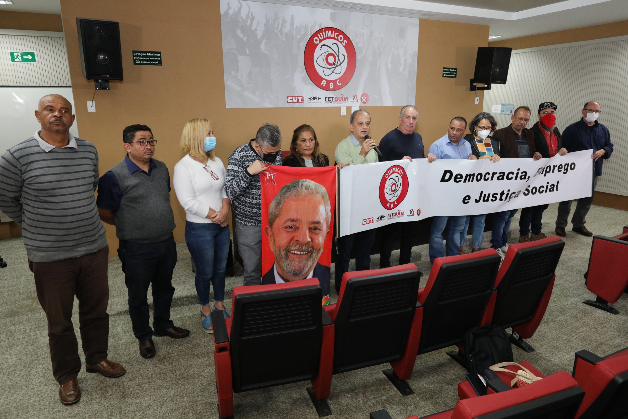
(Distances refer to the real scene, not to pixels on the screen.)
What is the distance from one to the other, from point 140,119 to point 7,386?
329 centimetres

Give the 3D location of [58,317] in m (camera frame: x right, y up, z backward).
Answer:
(-1.53, -0.65, -2.27)

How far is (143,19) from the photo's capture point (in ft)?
15.1

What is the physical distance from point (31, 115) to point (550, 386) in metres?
6.86

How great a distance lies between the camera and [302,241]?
10.2ft

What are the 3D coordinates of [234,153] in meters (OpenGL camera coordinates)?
(-0.60, 0.42, -2.85)

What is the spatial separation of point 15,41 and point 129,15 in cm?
239

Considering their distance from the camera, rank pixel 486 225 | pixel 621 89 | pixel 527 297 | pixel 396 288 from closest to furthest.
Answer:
1. pixel 396 288
2. pixel 527 297
3. pixel 486 225
4. pixel 621 89

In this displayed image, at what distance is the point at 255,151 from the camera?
2.85 m

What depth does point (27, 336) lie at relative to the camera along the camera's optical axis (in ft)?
10.00

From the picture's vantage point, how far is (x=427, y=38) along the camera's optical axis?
255 inches

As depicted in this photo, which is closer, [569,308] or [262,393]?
[262,393]

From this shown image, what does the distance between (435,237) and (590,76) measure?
5.63m

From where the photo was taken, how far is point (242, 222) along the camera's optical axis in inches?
116

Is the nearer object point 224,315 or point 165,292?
point 224,315

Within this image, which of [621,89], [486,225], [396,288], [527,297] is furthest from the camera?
[621,89]

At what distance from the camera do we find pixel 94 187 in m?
2.37

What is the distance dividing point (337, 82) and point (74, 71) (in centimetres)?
349

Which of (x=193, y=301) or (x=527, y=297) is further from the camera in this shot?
(x=193, y=301)

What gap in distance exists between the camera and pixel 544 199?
15.4 ft

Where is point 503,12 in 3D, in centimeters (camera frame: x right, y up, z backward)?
(326, 339, -652)

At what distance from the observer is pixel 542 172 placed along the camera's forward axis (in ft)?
14.9

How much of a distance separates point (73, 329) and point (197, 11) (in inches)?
157
